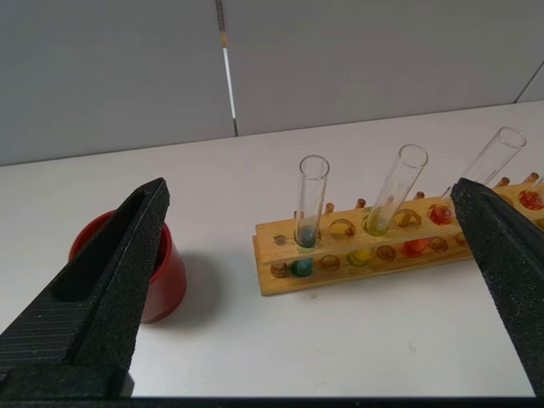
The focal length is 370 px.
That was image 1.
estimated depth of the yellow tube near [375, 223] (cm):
29
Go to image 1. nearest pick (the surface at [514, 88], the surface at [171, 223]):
surface at [171, 223]
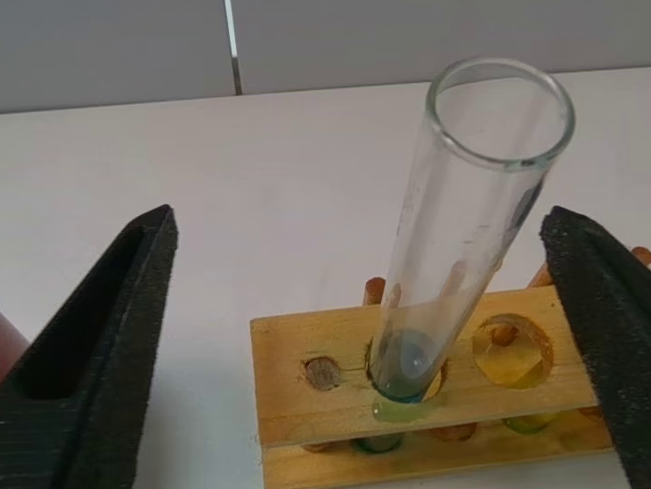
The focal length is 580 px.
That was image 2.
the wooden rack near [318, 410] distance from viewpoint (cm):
15
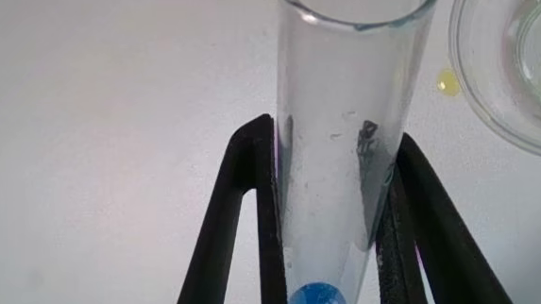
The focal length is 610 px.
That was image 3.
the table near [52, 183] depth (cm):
35
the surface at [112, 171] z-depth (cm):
33
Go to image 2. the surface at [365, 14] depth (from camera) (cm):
30
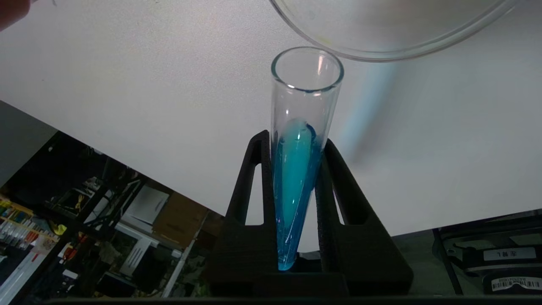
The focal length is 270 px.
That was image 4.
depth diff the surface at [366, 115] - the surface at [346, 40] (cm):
7
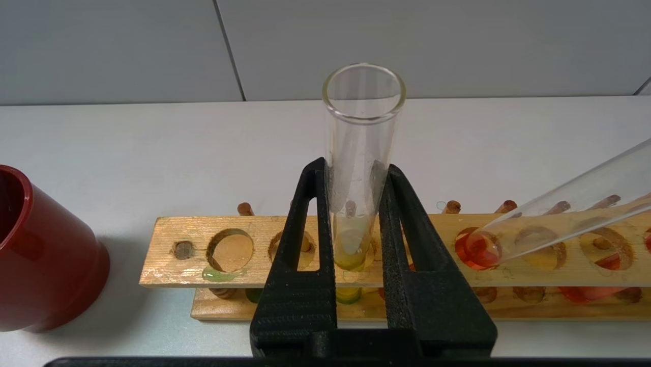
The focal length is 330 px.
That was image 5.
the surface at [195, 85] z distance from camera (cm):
33
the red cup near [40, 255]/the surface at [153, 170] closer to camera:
red cup near [40, 255]
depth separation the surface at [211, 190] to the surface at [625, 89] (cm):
5
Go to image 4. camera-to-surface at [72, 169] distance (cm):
155
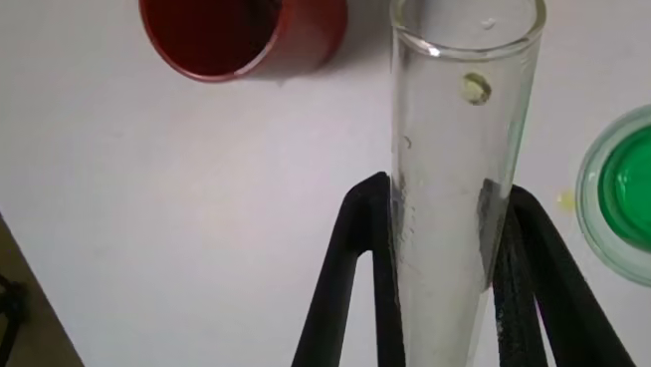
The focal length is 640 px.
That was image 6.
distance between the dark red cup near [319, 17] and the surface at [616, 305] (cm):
22
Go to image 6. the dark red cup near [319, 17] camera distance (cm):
34
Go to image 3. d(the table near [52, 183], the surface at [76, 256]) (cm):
4
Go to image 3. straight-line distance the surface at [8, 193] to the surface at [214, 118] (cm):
15
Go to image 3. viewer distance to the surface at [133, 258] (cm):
33
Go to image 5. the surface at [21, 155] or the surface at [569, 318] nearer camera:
surface at [569, 318]
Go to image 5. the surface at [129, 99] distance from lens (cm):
35
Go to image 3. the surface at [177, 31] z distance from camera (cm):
32
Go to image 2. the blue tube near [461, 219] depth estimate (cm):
8
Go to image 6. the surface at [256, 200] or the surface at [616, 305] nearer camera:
surface at [616, 305]
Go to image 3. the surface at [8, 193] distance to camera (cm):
37
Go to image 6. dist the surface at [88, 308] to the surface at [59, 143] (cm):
12
